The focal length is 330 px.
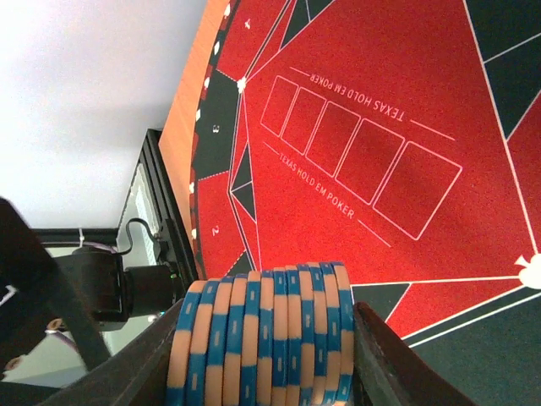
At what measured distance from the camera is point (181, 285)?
0.416m

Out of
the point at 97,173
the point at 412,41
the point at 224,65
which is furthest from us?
the point at 97,173

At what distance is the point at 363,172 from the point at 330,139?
0.039 metres

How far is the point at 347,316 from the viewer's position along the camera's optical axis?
3.16 inches

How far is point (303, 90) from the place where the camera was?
0.866ft

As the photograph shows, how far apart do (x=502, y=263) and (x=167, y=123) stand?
19.20 inches

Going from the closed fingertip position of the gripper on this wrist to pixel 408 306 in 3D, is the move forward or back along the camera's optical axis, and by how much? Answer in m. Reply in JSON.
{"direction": "forward", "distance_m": 0.088}

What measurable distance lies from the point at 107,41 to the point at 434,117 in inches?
18.96

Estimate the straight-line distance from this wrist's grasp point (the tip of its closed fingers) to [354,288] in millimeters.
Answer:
132

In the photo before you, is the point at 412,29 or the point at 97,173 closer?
the point at 412,29

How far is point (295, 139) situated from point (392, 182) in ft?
0.322

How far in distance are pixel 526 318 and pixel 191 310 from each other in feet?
0.478

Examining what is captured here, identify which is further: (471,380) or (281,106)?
(281,106)

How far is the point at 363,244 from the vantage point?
210mm

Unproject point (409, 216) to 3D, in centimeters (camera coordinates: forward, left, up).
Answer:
(18.6, -7.9, -0.8)

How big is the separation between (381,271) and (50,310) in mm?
176

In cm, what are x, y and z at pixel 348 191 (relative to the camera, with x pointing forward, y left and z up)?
(22.2, -5.3, 0.7)

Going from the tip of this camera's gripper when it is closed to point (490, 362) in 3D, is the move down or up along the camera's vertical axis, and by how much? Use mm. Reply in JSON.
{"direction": "down", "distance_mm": 41}

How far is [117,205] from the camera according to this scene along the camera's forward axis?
0.709 metres

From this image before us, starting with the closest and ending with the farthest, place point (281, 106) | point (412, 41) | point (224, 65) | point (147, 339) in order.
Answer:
point (147, 339)
point (412, 41)
point (281, 106)
point (224, 65)

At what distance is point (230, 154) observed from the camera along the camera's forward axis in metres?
0.353

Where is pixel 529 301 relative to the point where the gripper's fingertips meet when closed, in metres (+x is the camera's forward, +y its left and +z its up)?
(0.044, -0.109, -0.010)

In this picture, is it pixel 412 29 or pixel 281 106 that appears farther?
pixel 281 106

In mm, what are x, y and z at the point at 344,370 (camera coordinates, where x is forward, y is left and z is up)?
(77, -17, -39)

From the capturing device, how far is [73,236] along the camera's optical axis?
697 mm

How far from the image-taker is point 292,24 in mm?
280

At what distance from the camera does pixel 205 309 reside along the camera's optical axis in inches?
3.12
